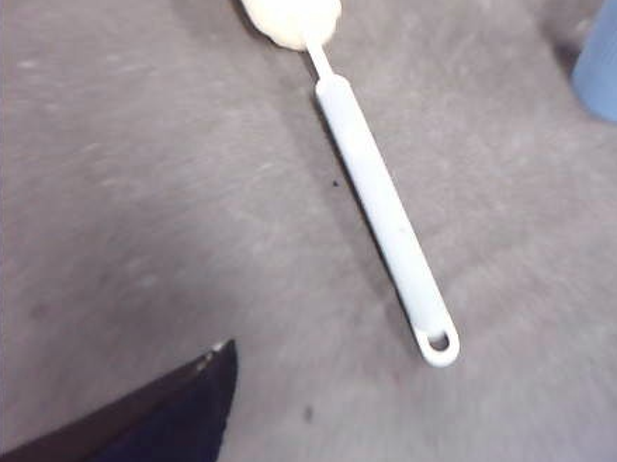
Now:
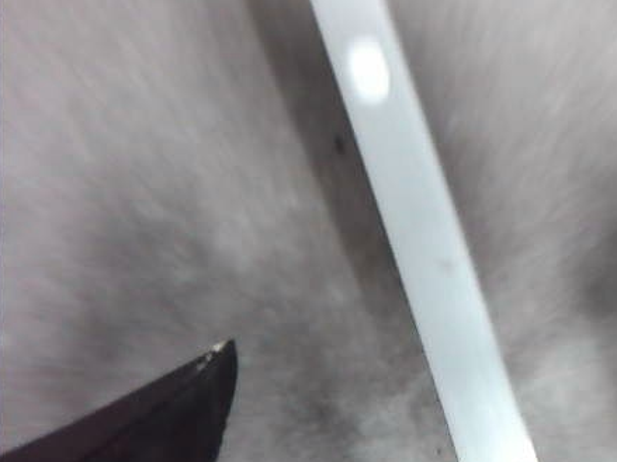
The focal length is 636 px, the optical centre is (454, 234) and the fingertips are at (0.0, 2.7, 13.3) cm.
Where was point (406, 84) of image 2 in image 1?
[376, 151]
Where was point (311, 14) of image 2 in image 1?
[320, 119]
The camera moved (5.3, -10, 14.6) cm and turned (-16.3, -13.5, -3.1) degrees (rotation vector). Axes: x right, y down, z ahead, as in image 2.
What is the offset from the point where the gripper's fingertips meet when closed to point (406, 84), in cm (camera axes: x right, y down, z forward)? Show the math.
In image 1: (376, 151)
Lens distortion: small
With the camera's turn undone = (376, 151) rotated by (16.3, 13.5, 3.1) degrees = (538, -47)
Shift in x = 538 - 406 = 132 px
Pixels from centre = 538 - 454 = 84 px
Depth = (focal length * move right - pixels from centre * move ahead) / shift = (636 * 5.3 - 84 * 14.6) / 132 = (3370.8 - 1226.4) / 132 = 2144.4 / 132 = 16.2 cm
Right of the camera = (x - centre x) * depth / focal length = (406 - 454) * 16.2 / 636 = -1.2 cm
Down from the camera = (y - centre y) * depth / focal length = (84 - 234) * 16.2 / 636 = -3.8 cm
From the fingertips = (right, down, depth) - fingertips = (-1.2, -3.8, 16.2) - (0.0, 2.7, 13.3) = (-1.2, -6.5, 2.9) cm
Between the fingers? no
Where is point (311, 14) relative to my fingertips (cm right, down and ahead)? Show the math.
In image 1: (320, 119)
Lens distortion: small
With the camera's turn undone = (320, 119) rotated by (16.3, 13.5, 3.1) degrees = (479, -83)
Shift in x = 479 - 311 = 168 px
Pixels from centre = 479 - 454 = 25 px
Depth = (focal length * move right - pixels from centre * move ahead) / shift = (636 * 5.3 - 25 * 14.6) / 168 = (3370.8 - 365) / 168 = 3005.8 / 168 = 17.9 cm
Right of the camera = (x - centre x) * depth / focal length = (311 - 454) * 17.9 / 636 = -4.0 cm
Down from the camera = (y - centre y) * depth / focal length = (14 - 234) * 17.9 / 636 = -6.2 cm
From the fingertips = (right, down, depth) - fingertips = (-4.0, -6.2, 17.9) - (0.0, 2.7, 13.3) = (-4.0, -8.9, 4.6) cm
Between the fingers? no
